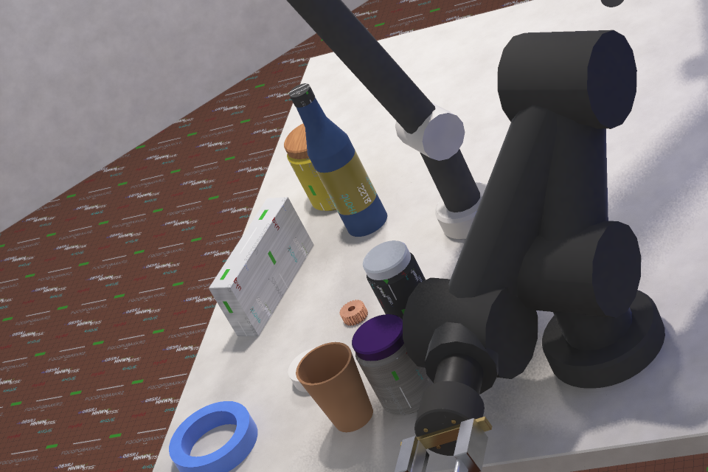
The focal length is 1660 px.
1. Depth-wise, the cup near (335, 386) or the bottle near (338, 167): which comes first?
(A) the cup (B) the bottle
A
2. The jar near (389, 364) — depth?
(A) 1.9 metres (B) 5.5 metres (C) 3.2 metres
A
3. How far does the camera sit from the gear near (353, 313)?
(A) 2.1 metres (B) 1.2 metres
A
